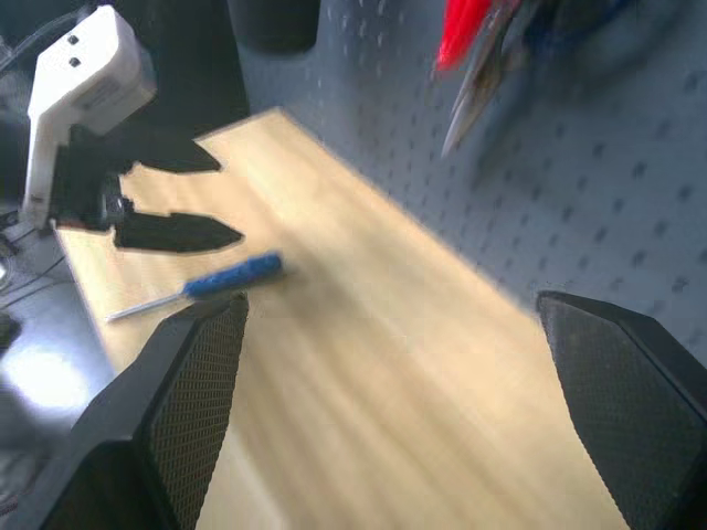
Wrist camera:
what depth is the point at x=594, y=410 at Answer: 8.2 cm.
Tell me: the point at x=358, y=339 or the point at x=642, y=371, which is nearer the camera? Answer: The point at x=642, y=371.
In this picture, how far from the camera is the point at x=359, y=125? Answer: 43.1 cm.
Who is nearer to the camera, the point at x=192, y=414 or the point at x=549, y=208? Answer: The point at x=192, y=414.
